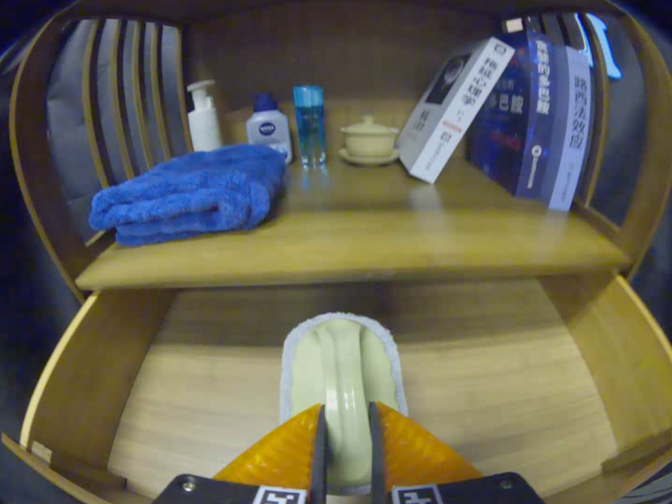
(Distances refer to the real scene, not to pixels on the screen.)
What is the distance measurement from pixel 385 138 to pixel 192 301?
13.62 inches

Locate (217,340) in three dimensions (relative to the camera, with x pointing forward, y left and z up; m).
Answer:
(0.299, 0.129, -0.105)

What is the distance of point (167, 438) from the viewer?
0.197m

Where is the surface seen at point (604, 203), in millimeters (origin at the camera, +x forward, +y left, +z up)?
(238, -293, 77)

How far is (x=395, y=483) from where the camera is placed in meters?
0.060

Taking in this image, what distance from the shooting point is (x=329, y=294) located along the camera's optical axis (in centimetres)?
35.1

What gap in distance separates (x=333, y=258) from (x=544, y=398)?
0.822 ft

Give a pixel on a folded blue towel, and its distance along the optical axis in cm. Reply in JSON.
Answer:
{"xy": [186, 192], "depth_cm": 23.0}

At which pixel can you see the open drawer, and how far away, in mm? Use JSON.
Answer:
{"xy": [494, 384], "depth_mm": 233}

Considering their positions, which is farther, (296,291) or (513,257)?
(296,291)

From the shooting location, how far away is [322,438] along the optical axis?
0.095 metres

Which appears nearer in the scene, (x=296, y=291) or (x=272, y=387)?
(x=272, y=387)

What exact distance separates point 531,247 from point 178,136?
49.5cm

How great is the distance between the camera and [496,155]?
35.5 cm

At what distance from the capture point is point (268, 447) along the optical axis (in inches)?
3.39

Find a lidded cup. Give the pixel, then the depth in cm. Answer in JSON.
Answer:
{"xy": [370, 139], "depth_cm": 38.1}

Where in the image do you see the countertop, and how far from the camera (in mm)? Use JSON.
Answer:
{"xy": [362, 244], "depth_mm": 230}

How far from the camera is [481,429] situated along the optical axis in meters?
0.194

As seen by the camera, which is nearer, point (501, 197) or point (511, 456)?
point (511, 456)

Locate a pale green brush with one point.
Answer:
(343, 384)

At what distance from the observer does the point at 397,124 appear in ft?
1.523

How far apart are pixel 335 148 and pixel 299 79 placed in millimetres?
154
